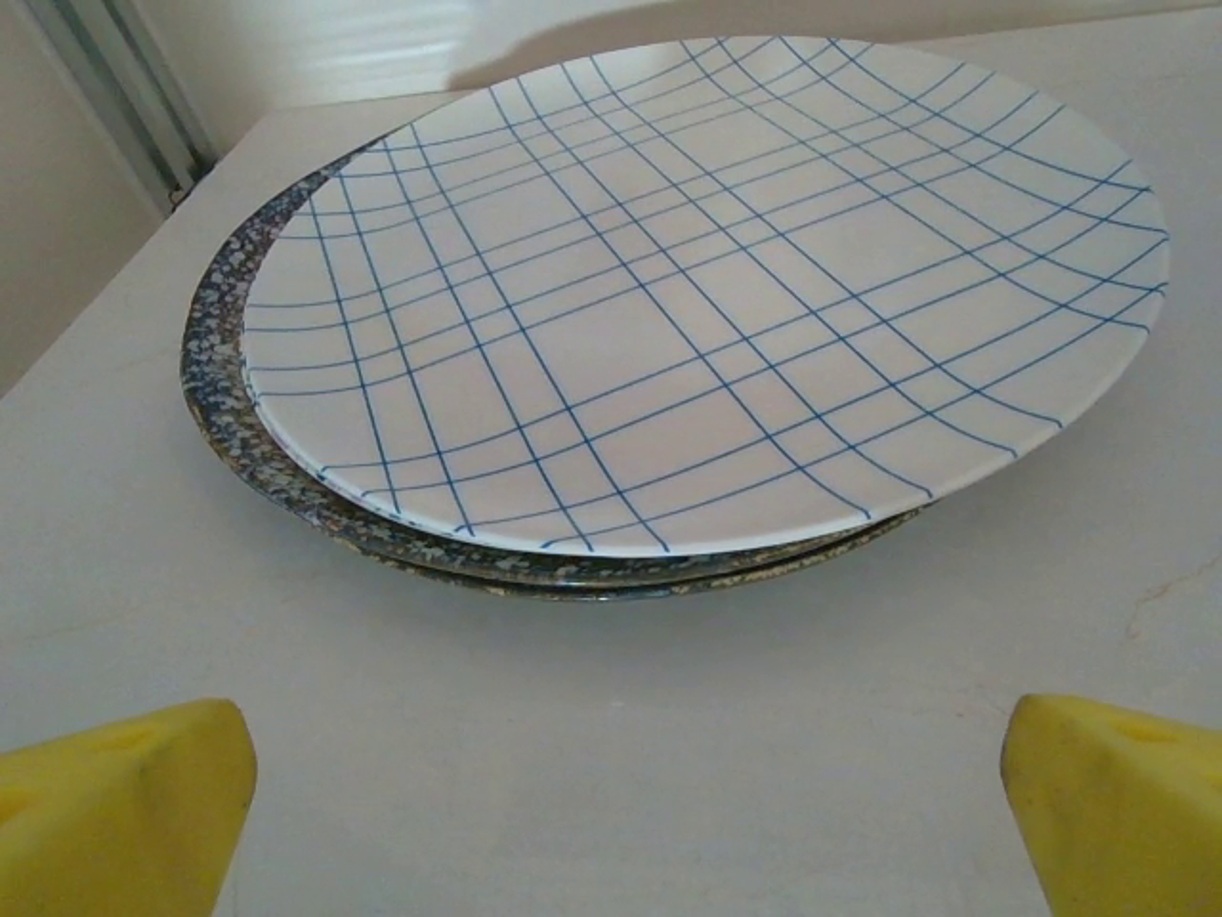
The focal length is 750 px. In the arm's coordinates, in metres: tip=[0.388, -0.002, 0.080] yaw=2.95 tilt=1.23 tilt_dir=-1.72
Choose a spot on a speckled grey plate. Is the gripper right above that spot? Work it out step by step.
Speckled grey plate: at (220, 365)
Spot straight below the gripper: (665, 886)
Offset right in the image ≈ -0.116 m
Offset up in the image ≈ 0.125 m
Image right, in the arm's axes = (cos(yaw), sin(yaw)) = (cos(2.95), sin(2.95)) = (-0.982, 0.190)
Image up, in the arm's axes = (-sin(yaw), cos(yaw)) = (-0.190, -0.982)
Move = offset right × image right + offset up × image up = -0.116 × (-0.982, 0.190) + 0.125 × (-0.190, -0.982) = (0.090, -0.145) m
Target = tip + move = (0.388, -0.002) + (0.090, -0.145) = (0.478, -0.147) m
Length of the move = √(0.090² + (-0.145)²) = 0.171 m
Lined up (within 0.02 m)? 0.171 ≥ 0.02, so no
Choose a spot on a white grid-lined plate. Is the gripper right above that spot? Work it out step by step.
White grid-lined plate: at (707, 287)
Spot straight below the gripper: (665, 886)
Offset right in the image ≈ 0.022 m
Offset up in the image ≈ 0.139 m
Image right, in the arm's axes = (cos(yaw), sin(yaw)) = (cos(2.95), sin(2.95)) = (-0.982, 0.190)
Image up, in the arm's axes = (-sin(yaw), cos(yaw)) = (-0.190, -0.982)
Move = offset right × image right + offset up × image up = 0.022 × (-0.982, 0.190) + 0.139 × (-0.190, -0.982) = (-0.048, -0.132) m
Target = tip + move = (0.388, -0.002) + (-0.048, -0.132) = (0.340, -0.134) m
Length of the move = √((-0.048)² + (-0.132)²) = 0.140 m
Lined up (within 0.02 m)? 0.140 ≥ 0.02, so no
